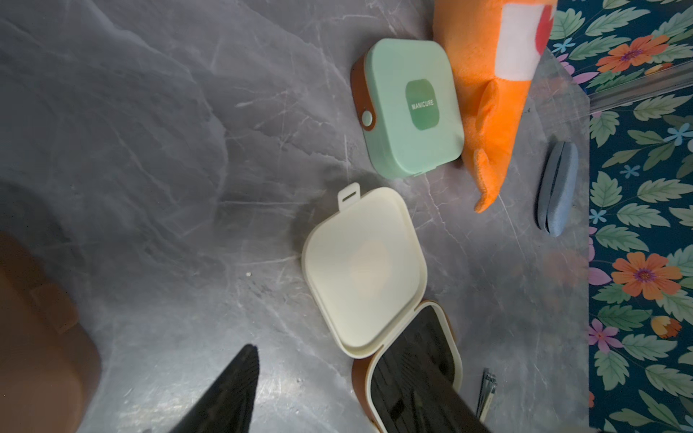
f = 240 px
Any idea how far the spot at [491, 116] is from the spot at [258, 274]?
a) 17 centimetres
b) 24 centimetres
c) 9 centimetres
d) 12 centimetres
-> b)
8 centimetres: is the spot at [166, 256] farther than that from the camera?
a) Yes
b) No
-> a)
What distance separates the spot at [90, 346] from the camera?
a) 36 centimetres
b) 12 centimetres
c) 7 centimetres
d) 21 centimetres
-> b)
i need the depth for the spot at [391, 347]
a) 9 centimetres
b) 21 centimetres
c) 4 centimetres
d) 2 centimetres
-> b)
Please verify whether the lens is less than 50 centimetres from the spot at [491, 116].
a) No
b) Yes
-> b)
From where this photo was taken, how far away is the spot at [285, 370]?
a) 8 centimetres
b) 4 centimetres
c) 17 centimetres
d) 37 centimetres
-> c)
